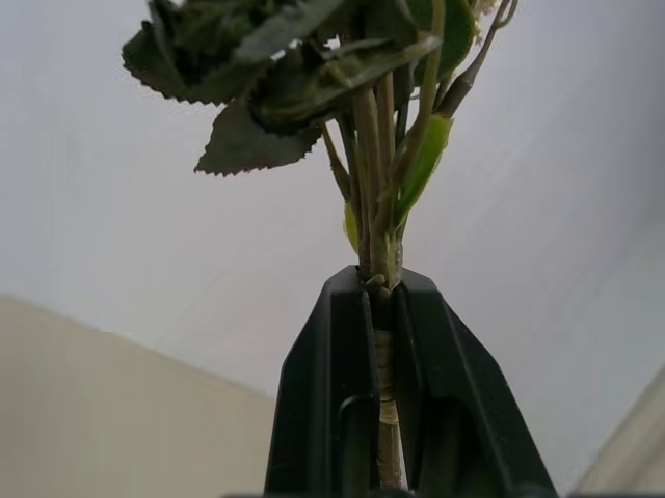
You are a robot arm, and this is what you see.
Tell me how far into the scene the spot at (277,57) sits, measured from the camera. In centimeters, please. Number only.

7

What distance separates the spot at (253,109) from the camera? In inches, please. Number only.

3

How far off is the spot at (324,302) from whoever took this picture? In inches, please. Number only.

3

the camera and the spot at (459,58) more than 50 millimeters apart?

Yep.

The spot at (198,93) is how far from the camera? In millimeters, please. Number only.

75

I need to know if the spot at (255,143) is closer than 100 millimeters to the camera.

Yep.

